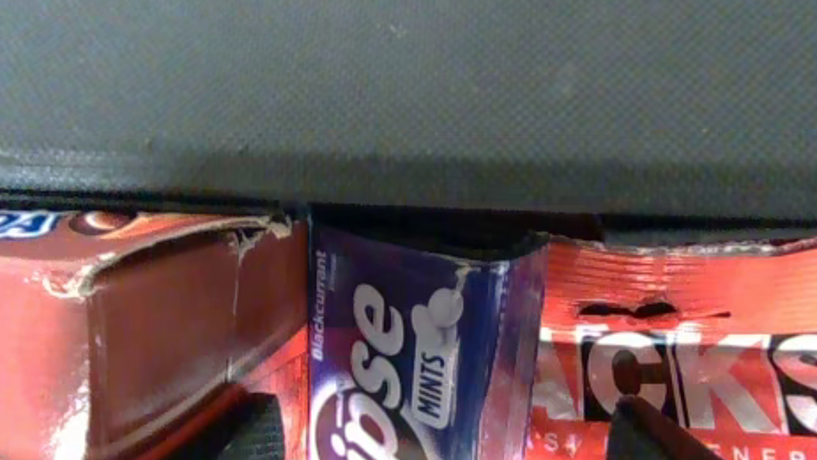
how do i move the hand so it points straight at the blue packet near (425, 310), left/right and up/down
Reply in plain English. That's 0.1 cm to the left and 2.5 cm up.
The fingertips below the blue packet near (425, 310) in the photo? Yes.
